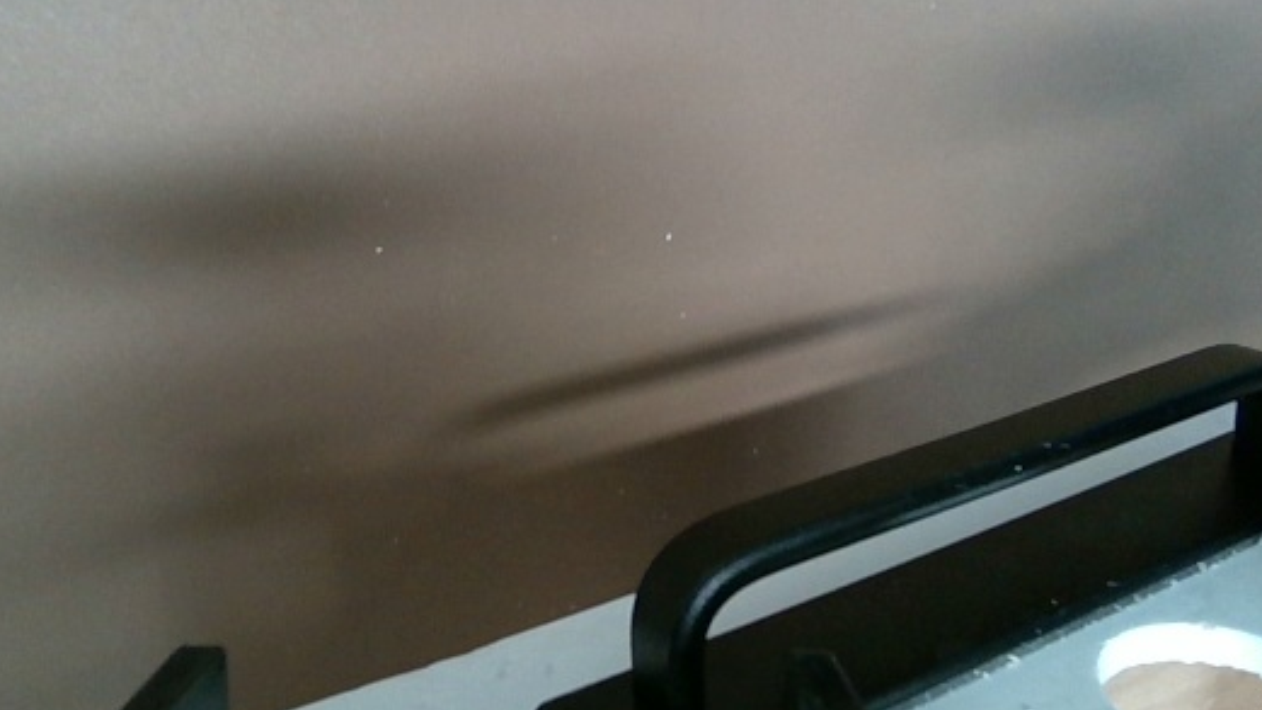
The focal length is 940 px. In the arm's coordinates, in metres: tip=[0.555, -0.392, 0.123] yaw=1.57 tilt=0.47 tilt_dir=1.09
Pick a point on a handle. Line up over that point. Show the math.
Handle: pixel (795, 524)
Spot straight below the gripper: (505, 670)
Error right in the picture ≈ 0.045 m
Error up in the picture ≈ 0.027 m
Picture right, in the arm's axes = (cos(yaw), sin(yaw)) = (cos(1.57), sin(1.57)) = (0.001, 1.000)
Picture up, in the arm's axes = (-sin(yaw), cos(yaw)) = (-1.000, 0.001)
Move = error right × picture right + error up × picture up = 0.045 × (0.001, 1.000) + 0.027 × (-1.000, 0.001) = (-0.027, 0.045) m
Target = tip + move = (0.555, -0.392) + (-0.027, 0.045) = (0.528, -0.347) m
Distance to move = √((-0.027)² + 0.045²) = 0.052 m
Lined up before moving (within 0.02 m)? 0.052 ≥ 0.02, so no
